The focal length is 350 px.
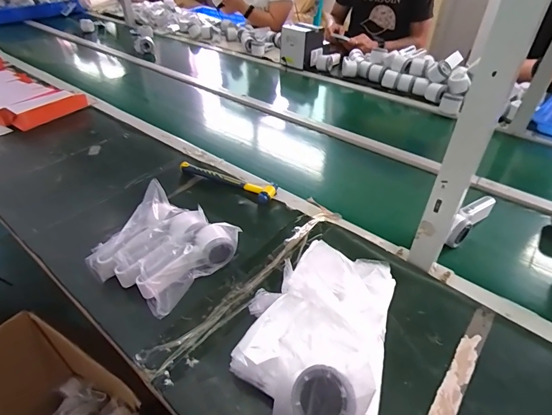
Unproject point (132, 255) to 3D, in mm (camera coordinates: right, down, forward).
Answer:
(-232, 77, 558)

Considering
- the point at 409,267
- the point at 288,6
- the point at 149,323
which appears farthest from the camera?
the point at 288,6

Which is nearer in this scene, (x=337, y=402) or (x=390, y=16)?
(x=337, y=402)

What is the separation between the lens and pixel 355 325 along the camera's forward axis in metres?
0.449

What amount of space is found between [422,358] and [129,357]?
407 mm

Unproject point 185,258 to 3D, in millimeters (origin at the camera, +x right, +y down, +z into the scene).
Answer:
(-147, 84, 565)

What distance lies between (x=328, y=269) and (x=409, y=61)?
1015 millimetres

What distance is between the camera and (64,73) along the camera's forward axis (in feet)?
5.915

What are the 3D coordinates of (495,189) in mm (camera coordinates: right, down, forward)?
(507, -42, 800)

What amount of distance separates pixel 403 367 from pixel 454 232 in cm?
27.2

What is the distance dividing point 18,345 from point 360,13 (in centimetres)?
185.0

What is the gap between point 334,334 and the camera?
44.1 cm

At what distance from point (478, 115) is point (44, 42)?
2163 millimetres

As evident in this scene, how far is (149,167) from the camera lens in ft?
2.765

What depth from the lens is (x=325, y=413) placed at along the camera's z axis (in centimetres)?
30.7

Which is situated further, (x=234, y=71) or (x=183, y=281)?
(x=234, y=71)

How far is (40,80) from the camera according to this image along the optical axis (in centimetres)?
125.0

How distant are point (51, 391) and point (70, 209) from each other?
71.9 cm

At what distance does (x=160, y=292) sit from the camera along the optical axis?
0.550 metres

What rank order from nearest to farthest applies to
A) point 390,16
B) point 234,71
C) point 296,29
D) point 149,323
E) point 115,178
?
point 149,323 → point 115,178 → point 296,29 → point 390,16 → point 234,71

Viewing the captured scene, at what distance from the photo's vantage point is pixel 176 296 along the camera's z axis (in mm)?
548

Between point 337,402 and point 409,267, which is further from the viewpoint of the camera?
point 409,267

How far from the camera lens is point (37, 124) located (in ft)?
3.334
